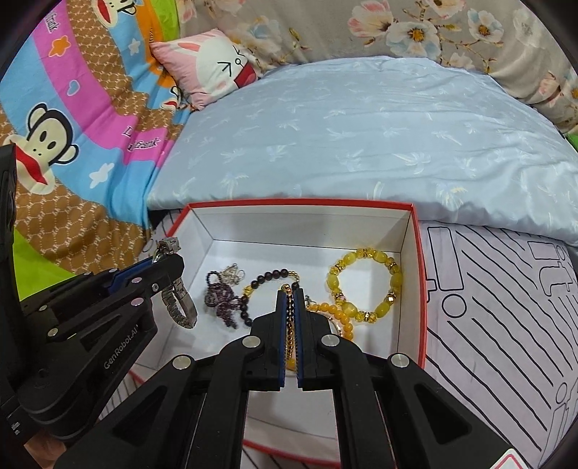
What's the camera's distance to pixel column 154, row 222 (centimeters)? 35.0 cm
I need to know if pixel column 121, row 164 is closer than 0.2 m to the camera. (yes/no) no
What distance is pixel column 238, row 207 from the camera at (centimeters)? 21.4 cm
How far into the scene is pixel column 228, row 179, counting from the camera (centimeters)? 28.6 cm
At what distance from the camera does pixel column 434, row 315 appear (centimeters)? 15.8 cm
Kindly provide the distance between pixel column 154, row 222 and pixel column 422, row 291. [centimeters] 40.4 cm
